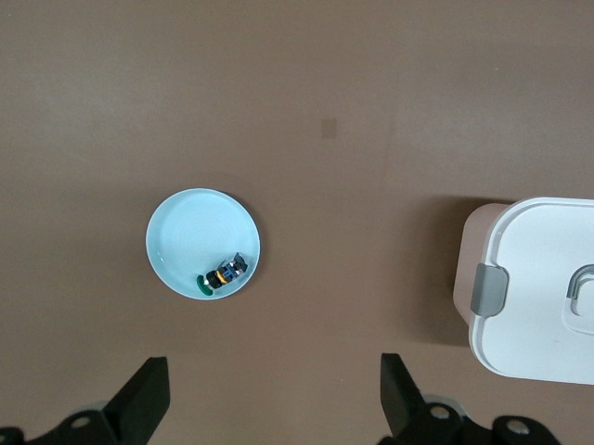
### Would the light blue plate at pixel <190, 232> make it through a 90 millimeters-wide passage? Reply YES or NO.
NO.

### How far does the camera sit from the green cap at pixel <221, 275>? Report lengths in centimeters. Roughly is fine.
57 centimeters.

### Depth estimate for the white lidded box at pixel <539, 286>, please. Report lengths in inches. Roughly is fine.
17 inches.

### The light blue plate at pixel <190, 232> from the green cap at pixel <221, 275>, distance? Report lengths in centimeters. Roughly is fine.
9 centimeters.

